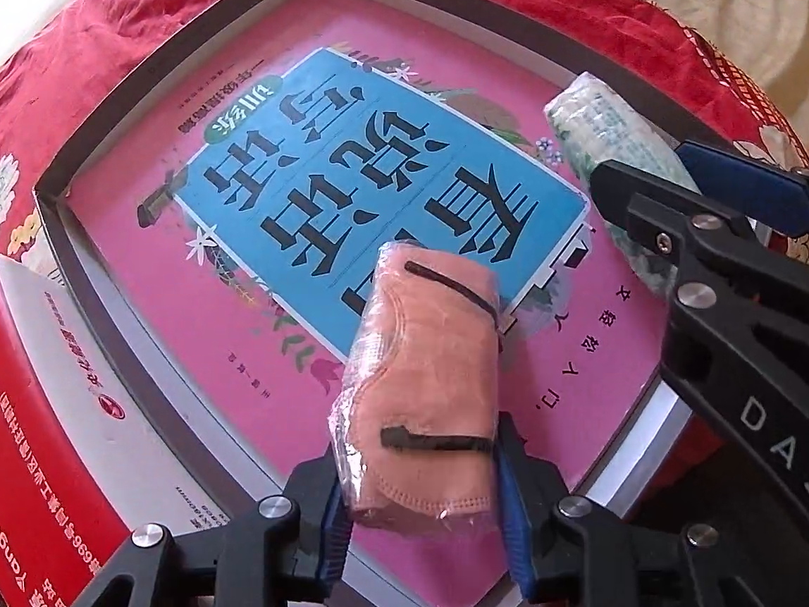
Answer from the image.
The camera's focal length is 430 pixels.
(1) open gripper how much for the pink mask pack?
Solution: 0.038 metres
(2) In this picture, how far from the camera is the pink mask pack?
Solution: 0.097 metres
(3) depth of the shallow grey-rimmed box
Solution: 0.186 metres
